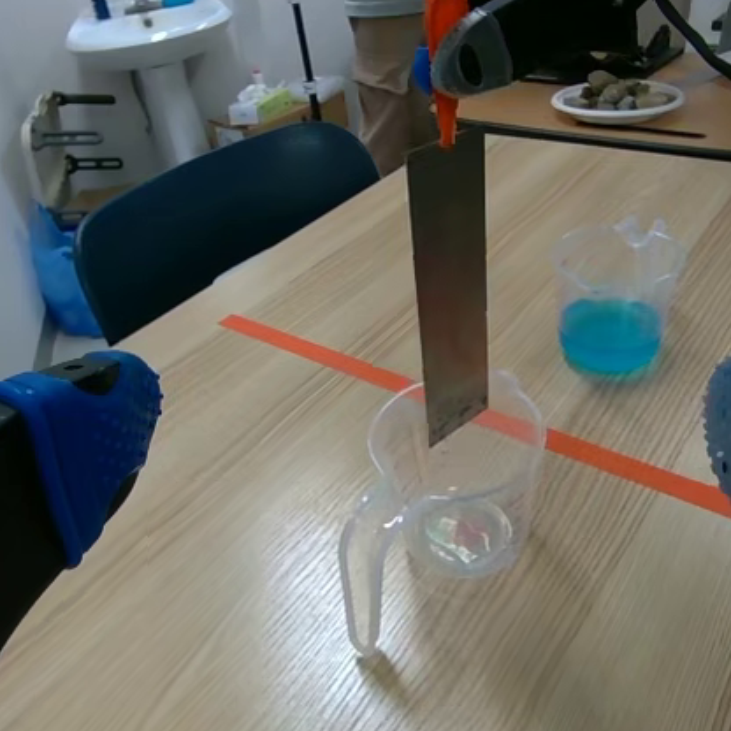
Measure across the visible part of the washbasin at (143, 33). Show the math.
Actual size ≈ 54.5 cm
Edges: (67, 48), (230, 18)
Apparent size = √((230 − 67)² + (48 − 18)²) = 166 px
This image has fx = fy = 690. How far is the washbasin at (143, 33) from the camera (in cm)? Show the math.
Depth = focal length × actual size / apparent size = 690 × 54.5 / 166 = 226.5 cm
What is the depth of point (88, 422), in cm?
9.4
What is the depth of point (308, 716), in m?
0.338
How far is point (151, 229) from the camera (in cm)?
75.4
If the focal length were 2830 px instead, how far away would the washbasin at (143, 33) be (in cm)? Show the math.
Depth = focal length × actual size / apparent size = 2830 × 54.5 / 166 = 929.1 cm
